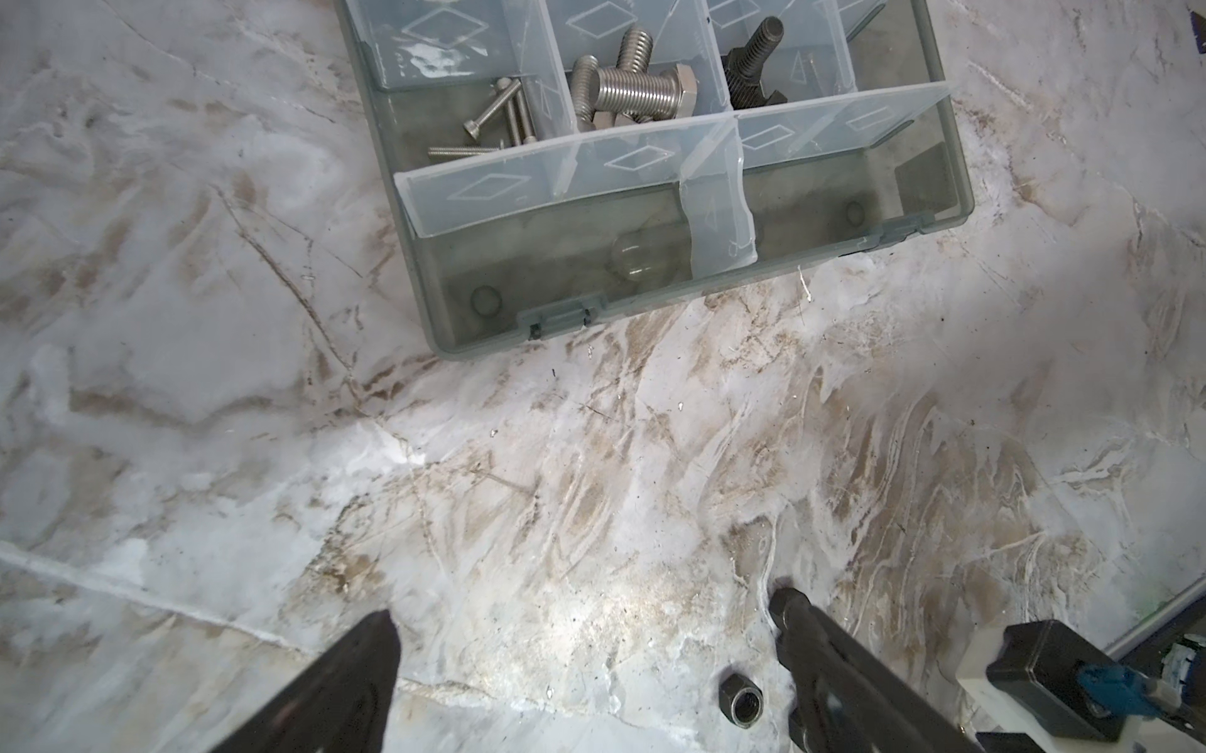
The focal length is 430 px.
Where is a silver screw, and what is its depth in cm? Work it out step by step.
Position in the image: (496, 105)
Edges: (469, 133), (513, 81)
Span in the image = √((513 − 469)² + (133 − 81)²) = 68 px
True span ≈ 3.3 cm
Distance = focal length × true span / span in the image = 430 × 3.3 / 68 = 20.9 cm
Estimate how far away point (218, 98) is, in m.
0.19
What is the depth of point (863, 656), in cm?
7.5
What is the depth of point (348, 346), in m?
0.20
